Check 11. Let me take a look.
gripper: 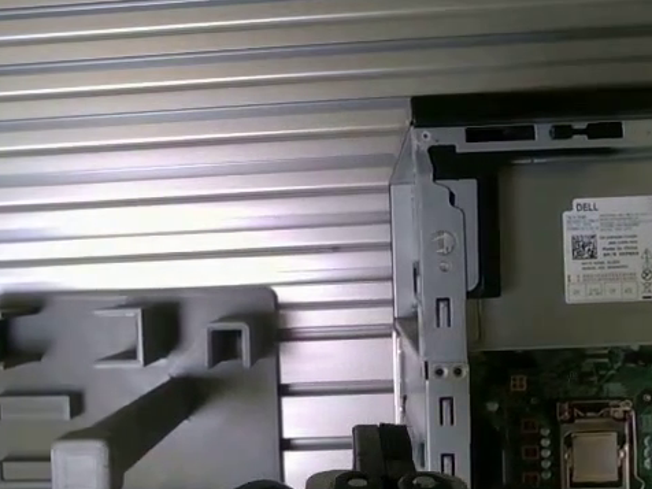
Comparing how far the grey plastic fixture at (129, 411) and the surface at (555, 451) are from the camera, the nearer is the grey plastic fixture at (129, 411).
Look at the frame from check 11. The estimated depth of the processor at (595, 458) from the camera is 14 in.
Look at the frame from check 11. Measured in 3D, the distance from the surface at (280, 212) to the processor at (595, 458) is 11 in.
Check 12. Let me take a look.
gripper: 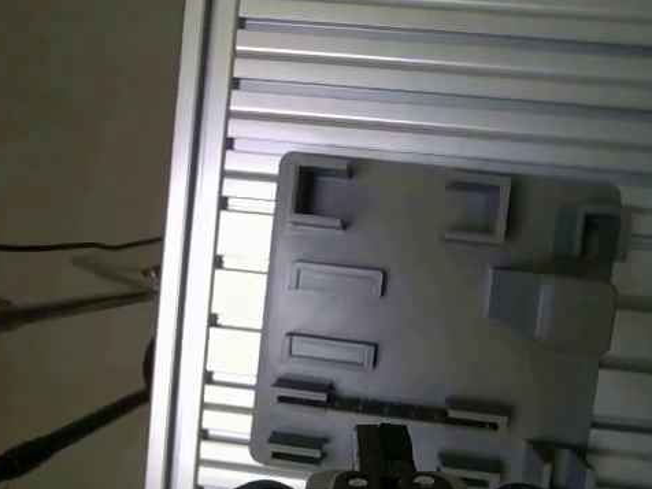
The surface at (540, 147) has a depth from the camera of 14 in.
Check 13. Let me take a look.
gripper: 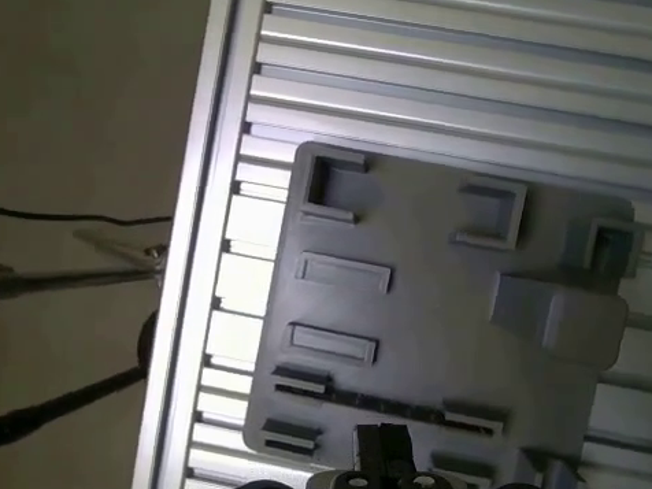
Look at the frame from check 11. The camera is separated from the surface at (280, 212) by 15 in.
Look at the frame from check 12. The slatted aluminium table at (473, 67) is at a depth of 14 in.
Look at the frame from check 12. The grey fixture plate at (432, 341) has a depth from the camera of 14 in.
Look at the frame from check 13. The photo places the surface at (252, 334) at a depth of 14 in.
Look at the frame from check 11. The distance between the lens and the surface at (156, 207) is 15 in.
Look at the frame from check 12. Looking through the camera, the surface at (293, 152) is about 14 in away.
